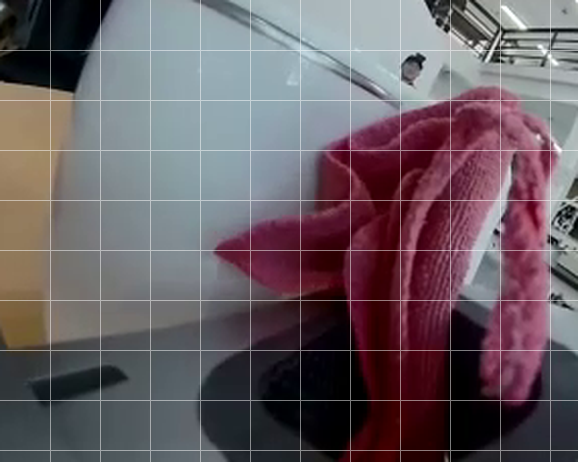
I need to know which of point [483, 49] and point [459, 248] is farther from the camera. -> point [483, 49]
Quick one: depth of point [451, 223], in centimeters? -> 7.8 cm
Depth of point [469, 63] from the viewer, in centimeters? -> 357.0 cm
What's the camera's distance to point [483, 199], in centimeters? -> 7.4 cm
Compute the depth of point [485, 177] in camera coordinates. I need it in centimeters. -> 7.3 cm
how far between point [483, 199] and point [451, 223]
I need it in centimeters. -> 1.2 cm
